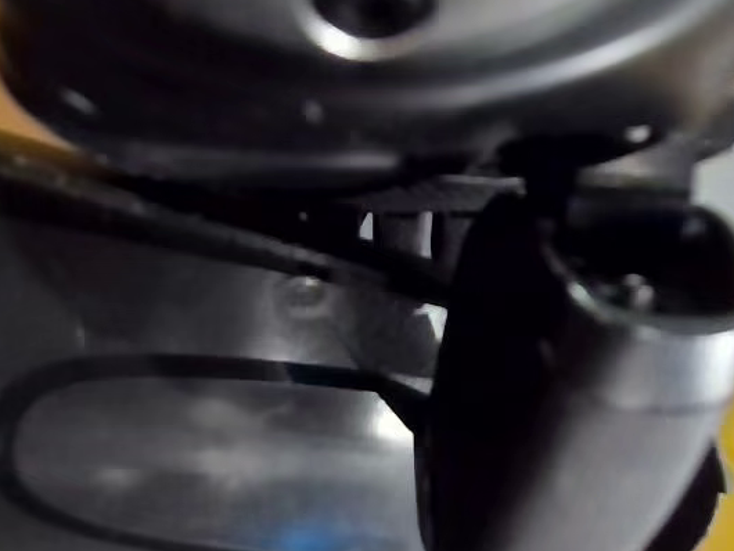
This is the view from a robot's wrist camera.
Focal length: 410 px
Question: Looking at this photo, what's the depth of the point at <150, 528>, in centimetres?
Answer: 10.3 cm

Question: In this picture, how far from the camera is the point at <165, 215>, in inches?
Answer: 3.4 in

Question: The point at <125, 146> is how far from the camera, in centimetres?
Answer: 6.0 cm

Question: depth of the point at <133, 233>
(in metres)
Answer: 0.088 m

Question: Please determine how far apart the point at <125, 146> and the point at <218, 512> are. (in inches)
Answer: 3.7 in

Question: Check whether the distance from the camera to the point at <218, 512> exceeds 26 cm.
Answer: no

